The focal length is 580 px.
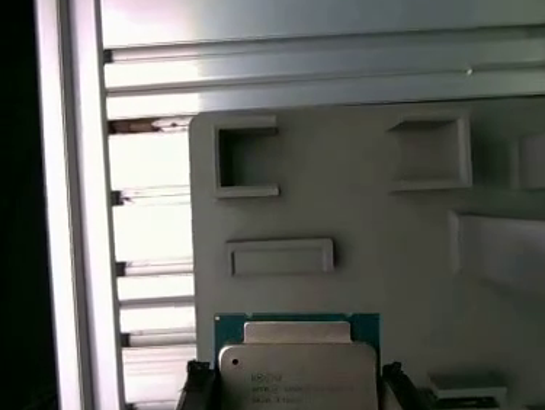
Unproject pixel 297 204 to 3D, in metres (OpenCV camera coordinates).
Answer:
(0.013, 0.000, 0.313)

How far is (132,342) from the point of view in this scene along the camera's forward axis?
323 millimetres

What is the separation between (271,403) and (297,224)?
168mm

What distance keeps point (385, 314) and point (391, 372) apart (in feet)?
0.547

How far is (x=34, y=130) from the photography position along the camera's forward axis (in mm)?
1147

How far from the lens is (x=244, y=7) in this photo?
31.9 cm

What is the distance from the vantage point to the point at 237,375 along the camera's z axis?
0.152m

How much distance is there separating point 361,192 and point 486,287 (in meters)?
0.086

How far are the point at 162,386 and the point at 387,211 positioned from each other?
158 mm

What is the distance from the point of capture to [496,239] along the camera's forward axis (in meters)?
0.254

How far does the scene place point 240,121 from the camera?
27.8 cm

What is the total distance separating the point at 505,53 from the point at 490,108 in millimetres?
34

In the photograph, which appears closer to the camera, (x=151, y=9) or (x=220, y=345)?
(x=220, y=345)

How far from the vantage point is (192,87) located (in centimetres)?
32.0

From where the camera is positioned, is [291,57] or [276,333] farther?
[291,57]

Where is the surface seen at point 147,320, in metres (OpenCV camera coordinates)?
(-0.070, 0.064, 0.322)

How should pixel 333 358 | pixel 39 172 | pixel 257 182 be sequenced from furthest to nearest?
pixel 39 172 > pixel 257 182 > pixel 333 358

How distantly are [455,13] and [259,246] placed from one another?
0.169 metres

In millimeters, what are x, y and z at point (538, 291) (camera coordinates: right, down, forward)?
(95, 31, 206)

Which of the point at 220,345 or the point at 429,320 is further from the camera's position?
the point at 429,320

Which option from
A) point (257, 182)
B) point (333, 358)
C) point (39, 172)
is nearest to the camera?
point (333, 358)

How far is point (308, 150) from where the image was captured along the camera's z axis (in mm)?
314

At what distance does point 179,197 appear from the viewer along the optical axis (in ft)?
1.052
